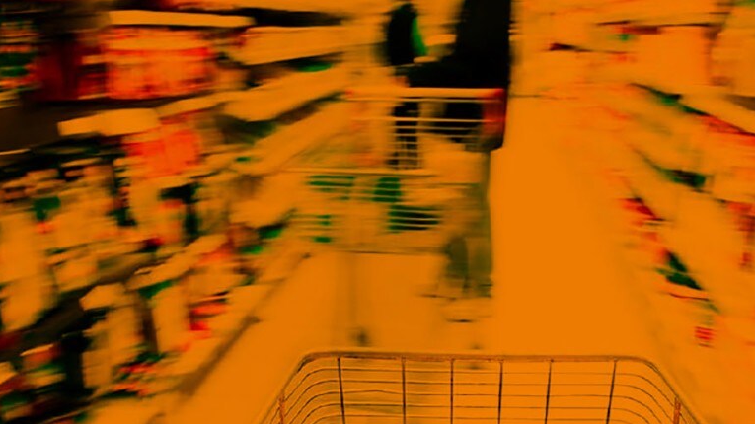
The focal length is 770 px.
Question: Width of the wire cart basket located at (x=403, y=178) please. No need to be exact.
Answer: Approx. 0.6 metres

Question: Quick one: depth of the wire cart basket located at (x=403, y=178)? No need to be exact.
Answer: Approx. 2.2 metres

